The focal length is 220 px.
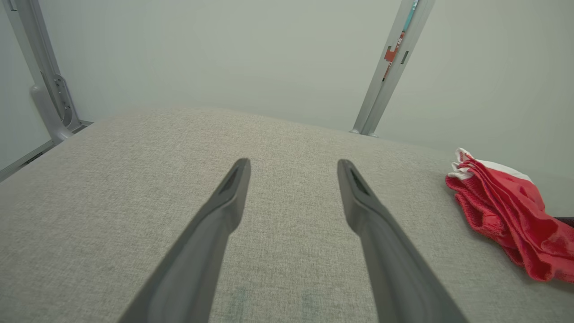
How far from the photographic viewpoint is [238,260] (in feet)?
0.569

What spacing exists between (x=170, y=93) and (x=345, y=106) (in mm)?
558

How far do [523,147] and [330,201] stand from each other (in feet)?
3.034

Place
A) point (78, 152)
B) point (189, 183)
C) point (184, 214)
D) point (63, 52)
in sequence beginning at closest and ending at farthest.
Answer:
point (184, 214) → point (189, 183) → point (78, 152) → point (63, 52)

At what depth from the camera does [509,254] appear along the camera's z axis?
0.215m

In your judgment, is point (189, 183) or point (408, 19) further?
point (408, 19)

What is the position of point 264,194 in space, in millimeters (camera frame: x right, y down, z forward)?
(-24, 43, 233)

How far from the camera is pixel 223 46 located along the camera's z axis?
1.993ft

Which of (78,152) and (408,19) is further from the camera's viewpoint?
(408,19)

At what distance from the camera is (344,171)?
0.312 feet

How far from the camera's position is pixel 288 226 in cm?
20.6

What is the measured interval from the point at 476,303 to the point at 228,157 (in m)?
0.283

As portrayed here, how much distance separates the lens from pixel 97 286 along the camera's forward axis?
0.144 meters

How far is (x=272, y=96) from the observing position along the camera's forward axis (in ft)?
2.232

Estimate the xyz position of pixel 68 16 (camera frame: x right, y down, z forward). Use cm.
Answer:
(-62.0, -38.9, 57.7)

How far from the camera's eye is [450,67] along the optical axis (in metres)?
0.606

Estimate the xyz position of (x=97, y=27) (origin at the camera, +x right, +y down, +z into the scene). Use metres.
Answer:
(-0.538, -0.359, 0.593)

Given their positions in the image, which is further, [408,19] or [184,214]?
[408,19]

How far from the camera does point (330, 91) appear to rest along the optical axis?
0.663 m

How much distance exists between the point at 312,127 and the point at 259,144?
13.7 cm

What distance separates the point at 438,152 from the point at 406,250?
1.449ft

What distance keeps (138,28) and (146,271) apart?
2.265 ft

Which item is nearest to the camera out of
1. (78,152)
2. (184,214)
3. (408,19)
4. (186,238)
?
(186,238)
